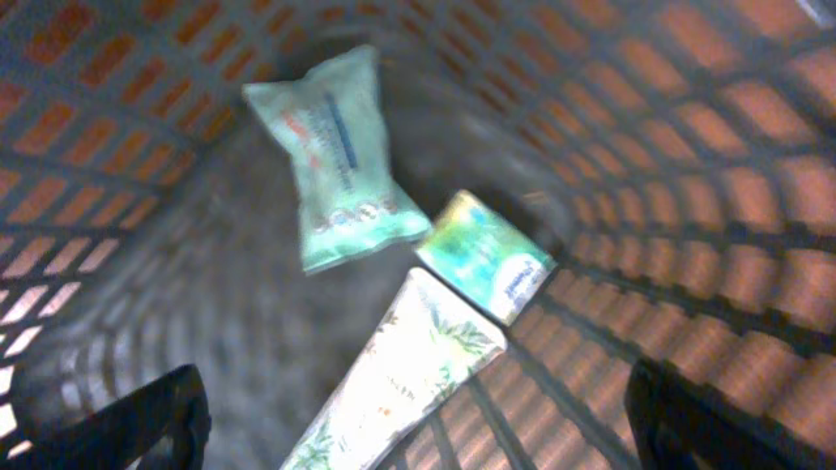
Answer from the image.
Q: Estimate depth: the white tube. Answer in cm.
A: 27.1
Q: What's the green packet at (477, 252)'s width in cm?
A: 5.2
Q: Longest side of the green packet at (477, 252) — how long in cm?
A: 8.0
Q: What's the depth to the green packet at (477, 252) in cm?
A: 26.7
